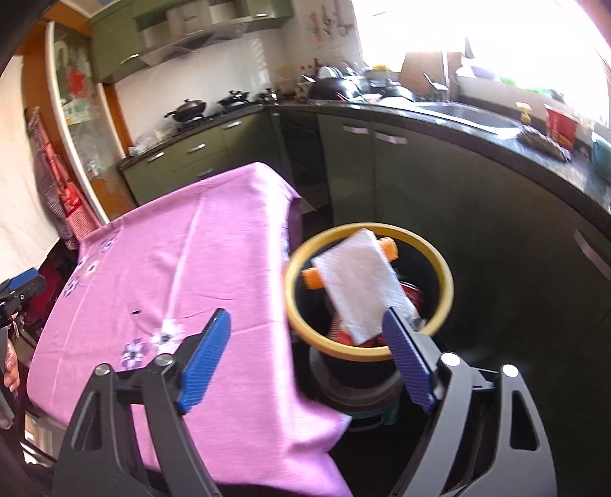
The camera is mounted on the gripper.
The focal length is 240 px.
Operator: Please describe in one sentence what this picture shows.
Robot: A gripper with two blue-padded fingers is positioned in front of an open bin holding a white paper or cloth item, beside a table with a pink floral cover and a run of dark green cabinets.
Operator: camera to the yellow-rimmed bin at x=447, y=282 distance pls
Robot: Estimated at 26.1 cm.
Operator: please estimate depth for the white napkin at x=362, y=282
Robot: It's roughly 29.4 cm from the lens.
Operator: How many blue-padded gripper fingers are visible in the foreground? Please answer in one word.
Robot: Two
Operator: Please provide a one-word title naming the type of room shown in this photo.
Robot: Kitchen
